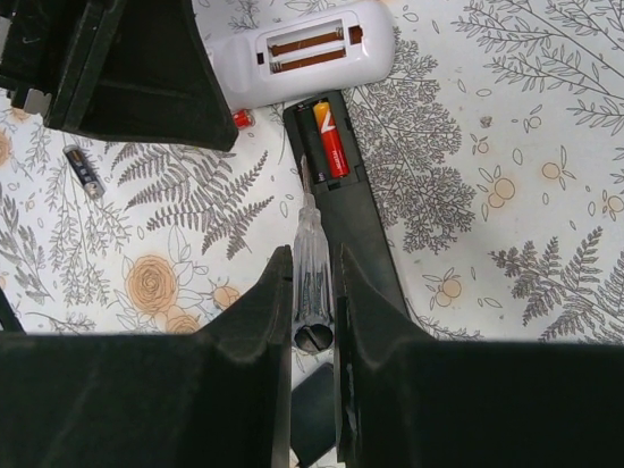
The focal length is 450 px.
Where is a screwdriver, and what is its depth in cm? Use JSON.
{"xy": [312, 328], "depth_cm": 12.1}
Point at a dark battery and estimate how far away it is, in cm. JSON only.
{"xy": [85, 173], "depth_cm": 30.6}
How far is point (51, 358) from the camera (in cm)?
3.3
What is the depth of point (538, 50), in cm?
23.0
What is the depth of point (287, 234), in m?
0.27
